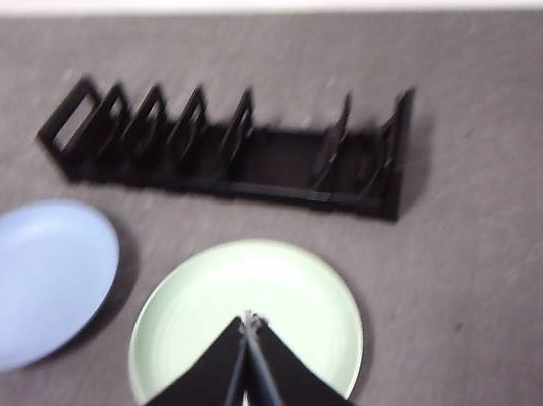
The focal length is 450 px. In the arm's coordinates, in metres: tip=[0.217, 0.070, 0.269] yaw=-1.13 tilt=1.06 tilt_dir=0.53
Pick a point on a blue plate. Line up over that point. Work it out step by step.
Blue plate: pixel (24, 282)
Where the gripper would land: below the picture
Gap right in the picture ≈ -0.278 m
Gap up in the picture ≈ 0.202 m
Picture right, in the arm's axes = (cos(yaw), sin(yaw)) = (cos(-1.13), sin(-1.13)) = (0.427, -0.904)
Picture up, in the arm's axes = (-sin(yaw), cos(yaw)) = (0.904, 0.427)
Move = gap right * picture right + gap up * picture up = -0.278 * (0.427, -0.904) + 0.202 * (0.904, 0.427) = (0.064, 0.338) m
Goal = tip + move = (0.217, 0.070) + (0.064, 0.338) = (0.281, 0.408) m
Distance to move = sqrt(0.064^2 + 0.338^2) = 0.344 m
Already lined up (within 0.02 m)? 0.344 >= 0.02, so no
